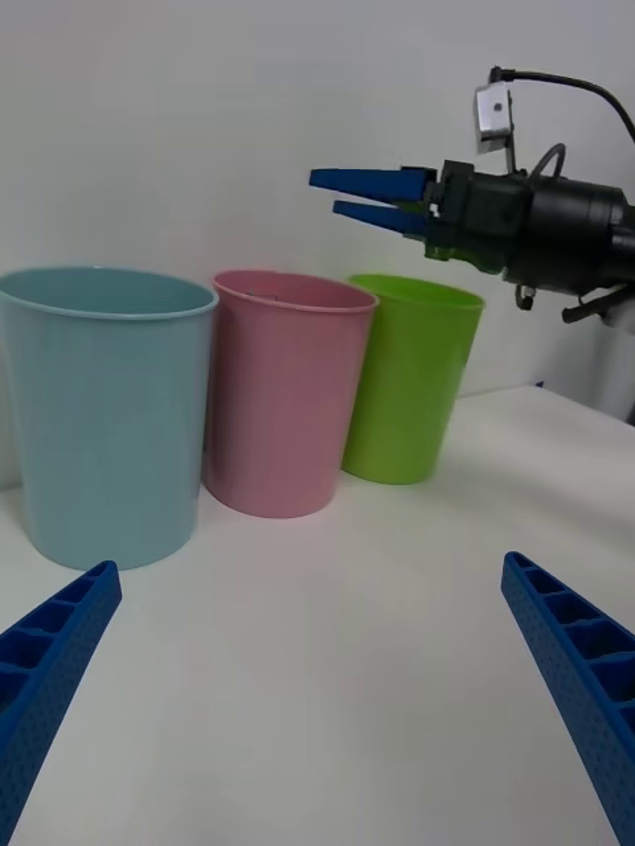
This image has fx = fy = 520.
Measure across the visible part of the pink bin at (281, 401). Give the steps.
Real span ≈ 26.2 cm
Edges: (268, 515), (298, 275)
Span in pixels = sqrt((298 - 268)^2 + (515 - 275)^2) = 242 px
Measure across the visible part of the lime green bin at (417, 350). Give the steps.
Real span ≈ 25.1 cm
Edges: (409, 482), (417, 279)
Span in pixels = sqrt((417 - 409)^2 + (482 - 279)^2) = 203 px
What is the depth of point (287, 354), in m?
0.442
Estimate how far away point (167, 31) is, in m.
0.443
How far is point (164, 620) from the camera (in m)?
0.383
